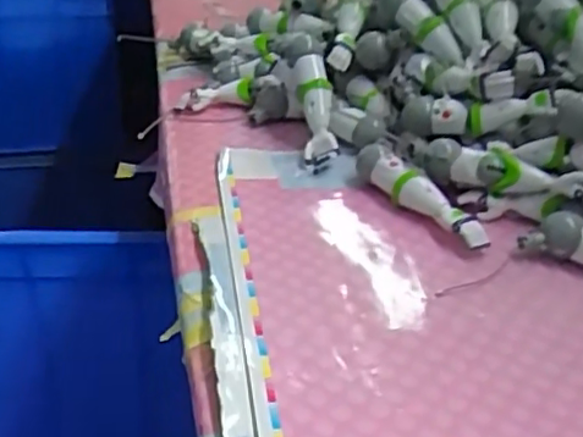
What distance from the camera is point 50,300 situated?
0.779m

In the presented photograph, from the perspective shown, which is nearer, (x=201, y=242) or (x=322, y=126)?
(x=201, y=242)

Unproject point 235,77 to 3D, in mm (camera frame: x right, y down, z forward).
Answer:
(-61, -152, 769)

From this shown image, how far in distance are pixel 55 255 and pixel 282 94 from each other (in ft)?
0.949

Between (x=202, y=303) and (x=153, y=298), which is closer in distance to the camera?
(x=202, y=303)

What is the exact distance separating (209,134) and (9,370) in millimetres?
379

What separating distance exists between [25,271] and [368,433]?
1.572 feet

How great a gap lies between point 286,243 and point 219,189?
3.82 inches

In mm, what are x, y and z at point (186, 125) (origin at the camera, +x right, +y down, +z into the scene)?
(-108, -96, 730)

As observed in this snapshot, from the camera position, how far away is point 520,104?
0.618 meters

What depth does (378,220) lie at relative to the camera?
589 millimetres

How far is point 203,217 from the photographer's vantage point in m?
0.582

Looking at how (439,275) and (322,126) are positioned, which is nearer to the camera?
(439,275)

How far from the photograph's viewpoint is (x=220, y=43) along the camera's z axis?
2.682 ft

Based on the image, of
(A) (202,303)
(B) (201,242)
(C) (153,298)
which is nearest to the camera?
(A) (202,303)

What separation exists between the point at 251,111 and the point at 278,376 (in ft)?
1.196

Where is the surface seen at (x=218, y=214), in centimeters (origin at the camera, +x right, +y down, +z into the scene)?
(-6.0, -0.4, 58.8)

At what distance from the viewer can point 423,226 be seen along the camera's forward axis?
0.582 meters

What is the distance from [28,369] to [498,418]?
0.601 meters

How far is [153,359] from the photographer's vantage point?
0.839m

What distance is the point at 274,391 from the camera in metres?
0.425

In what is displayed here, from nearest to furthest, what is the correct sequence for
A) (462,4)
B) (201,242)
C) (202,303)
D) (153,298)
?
(202,303)
(201,242)
(462,4)
(153,298)

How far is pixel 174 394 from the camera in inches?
34.17
